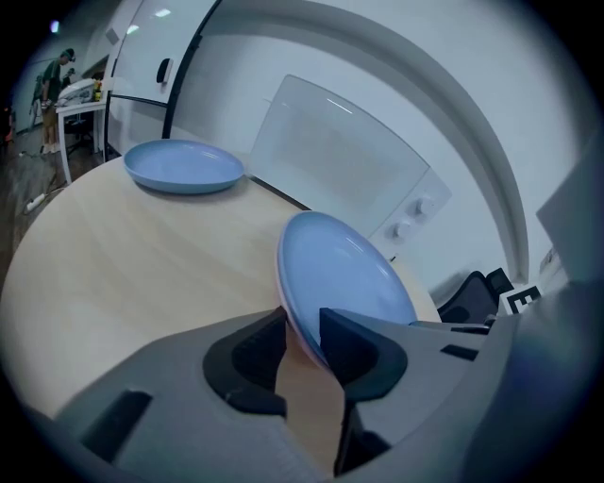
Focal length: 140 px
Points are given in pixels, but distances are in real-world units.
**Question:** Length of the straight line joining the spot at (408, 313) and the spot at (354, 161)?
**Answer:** around 290 mm

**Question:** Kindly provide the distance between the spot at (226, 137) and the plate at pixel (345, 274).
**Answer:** around 910 mm

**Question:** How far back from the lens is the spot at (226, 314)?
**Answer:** around 125 mm

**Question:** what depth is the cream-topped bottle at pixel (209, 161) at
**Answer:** I can't see the cream-topped bottle here.

